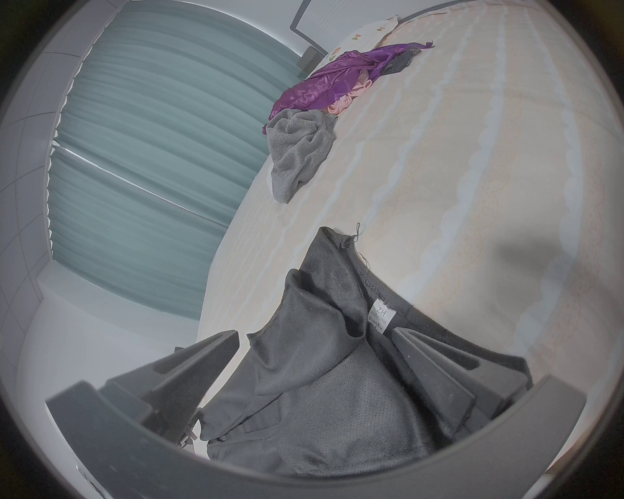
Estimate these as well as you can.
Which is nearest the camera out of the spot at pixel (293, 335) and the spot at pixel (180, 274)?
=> Closer: the spot at pixel (293, 335)
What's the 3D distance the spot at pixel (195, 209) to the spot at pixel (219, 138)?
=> Close to 0.67 m.
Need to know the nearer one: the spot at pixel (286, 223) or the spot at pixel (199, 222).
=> The spot at pixel (286, 223) is the nearer one.
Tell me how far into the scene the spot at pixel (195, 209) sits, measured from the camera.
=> About 1.36 m.
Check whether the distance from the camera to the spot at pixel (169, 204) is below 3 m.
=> yes
